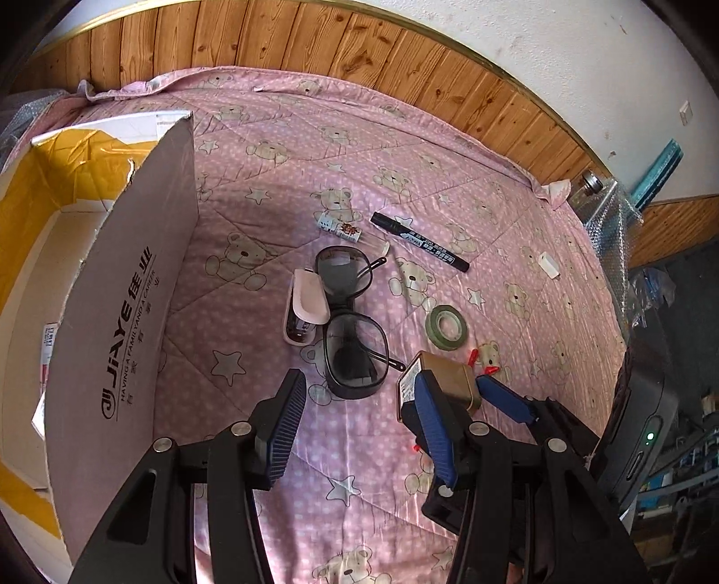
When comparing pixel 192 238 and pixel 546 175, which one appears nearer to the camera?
pixel 192 238

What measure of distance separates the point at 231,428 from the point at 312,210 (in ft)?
0.834

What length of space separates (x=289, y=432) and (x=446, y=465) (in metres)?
0.054

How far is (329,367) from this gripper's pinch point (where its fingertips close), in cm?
7.9

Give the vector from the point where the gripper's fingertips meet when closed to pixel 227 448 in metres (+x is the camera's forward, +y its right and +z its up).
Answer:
(-0.064, -0.039, -0.008)

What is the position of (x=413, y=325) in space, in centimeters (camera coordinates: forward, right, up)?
(26.3, 5.2, -2.0)

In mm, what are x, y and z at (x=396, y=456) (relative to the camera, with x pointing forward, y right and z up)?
(201, 31, -124)

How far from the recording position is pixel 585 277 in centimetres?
49.6

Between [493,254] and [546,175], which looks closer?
[493,254]

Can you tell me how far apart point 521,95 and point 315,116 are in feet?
1.452

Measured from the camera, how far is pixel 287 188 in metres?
0.288

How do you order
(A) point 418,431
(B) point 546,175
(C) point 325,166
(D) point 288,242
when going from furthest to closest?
(B) point 546,175 > (C) point 325,166 > (D) point 288,242 > (A) point 418,431

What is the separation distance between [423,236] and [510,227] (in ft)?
0.801

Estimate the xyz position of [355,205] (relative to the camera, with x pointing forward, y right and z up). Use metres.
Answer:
(0.312, -0.004, 0.117)

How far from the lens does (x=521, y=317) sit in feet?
1.093

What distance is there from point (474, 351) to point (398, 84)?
48.9cm

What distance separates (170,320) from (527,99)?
72.2cm

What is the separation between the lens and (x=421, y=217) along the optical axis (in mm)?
333

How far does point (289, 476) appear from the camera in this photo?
16.8 centimetres

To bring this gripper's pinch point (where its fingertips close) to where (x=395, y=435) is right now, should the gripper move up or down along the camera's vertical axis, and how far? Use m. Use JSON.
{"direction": "down", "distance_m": 0.073}

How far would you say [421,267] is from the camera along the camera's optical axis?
0.304m

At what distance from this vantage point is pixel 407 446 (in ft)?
0.682

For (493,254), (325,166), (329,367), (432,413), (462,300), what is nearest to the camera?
(432,413)

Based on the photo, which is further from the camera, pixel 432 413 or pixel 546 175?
pixel 546 175

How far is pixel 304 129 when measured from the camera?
14.20 inches

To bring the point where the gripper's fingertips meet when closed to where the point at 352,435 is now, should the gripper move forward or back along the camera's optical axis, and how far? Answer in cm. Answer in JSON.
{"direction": "forward", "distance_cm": 6.8}

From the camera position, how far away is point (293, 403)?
10.0 centimetres
